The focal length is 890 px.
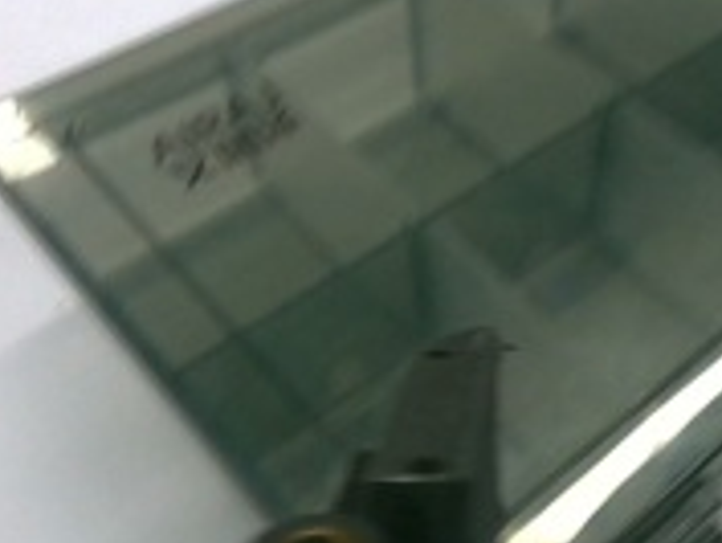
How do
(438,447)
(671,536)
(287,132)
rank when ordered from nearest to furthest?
(438,447)
(671,536)
(287,132)

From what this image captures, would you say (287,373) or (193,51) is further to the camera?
(193,51)

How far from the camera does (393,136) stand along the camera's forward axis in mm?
172

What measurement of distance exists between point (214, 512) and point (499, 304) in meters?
0.071

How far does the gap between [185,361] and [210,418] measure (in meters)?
0.012

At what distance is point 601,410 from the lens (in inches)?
5.05

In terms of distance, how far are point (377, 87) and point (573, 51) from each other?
0.141 feet

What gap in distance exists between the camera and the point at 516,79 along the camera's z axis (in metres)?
0.179

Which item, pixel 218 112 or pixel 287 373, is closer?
pixel 287 373

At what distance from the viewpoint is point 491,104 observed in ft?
0.578

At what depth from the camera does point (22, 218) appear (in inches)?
6.67

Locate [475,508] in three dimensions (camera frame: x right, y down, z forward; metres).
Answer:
(0.010, 0.020, 0.075)

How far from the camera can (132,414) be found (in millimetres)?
190

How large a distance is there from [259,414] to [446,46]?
0.299 feet

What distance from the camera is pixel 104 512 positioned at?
0.177 meters

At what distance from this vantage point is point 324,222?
0.161 m

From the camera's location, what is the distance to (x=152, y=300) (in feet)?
0.502

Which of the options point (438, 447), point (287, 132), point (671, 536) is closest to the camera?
point (438, 447)

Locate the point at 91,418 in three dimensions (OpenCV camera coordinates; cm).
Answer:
(-5.2, 3.0, 19.1)

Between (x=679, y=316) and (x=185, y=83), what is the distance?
105 millimetres

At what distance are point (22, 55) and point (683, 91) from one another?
0.177 m

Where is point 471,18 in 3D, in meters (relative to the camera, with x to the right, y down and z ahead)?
(0.024, -0.054, 0.192)

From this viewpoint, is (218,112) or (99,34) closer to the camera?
(218,112)
